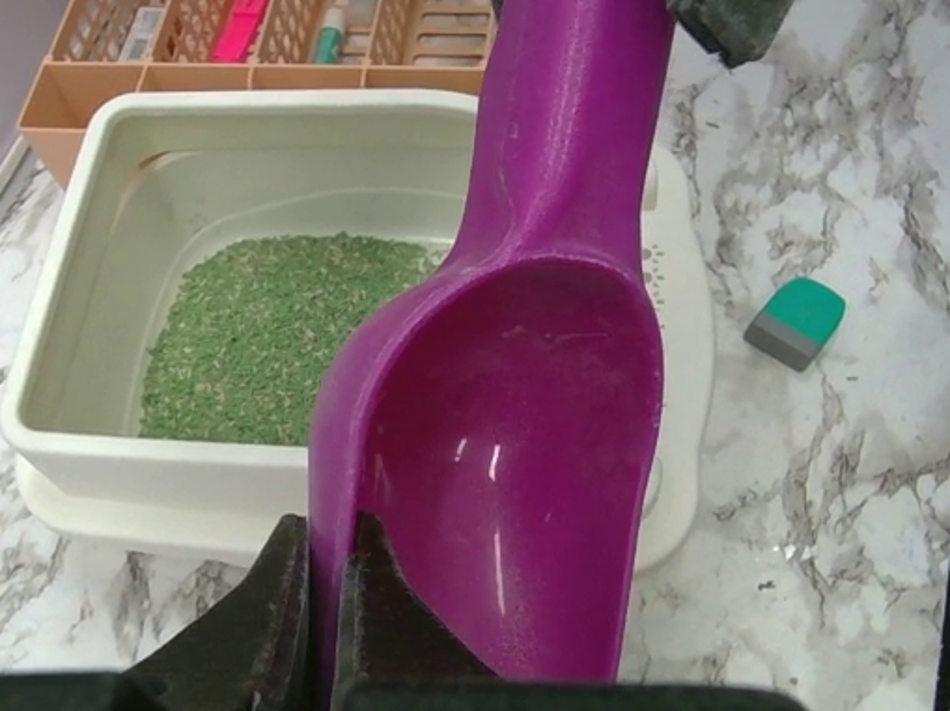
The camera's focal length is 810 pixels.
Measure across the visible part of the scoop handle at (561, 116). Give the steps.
True size ≈ 2.7 cm
Edges: (480, 104), (653, 130)
Size in the image = √((653 - 480)² + (130 - 104)²) = 175 px
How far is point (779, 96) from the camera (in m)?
0.599
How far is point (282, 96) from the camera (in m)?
0.473
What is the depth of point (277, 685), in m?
0.075
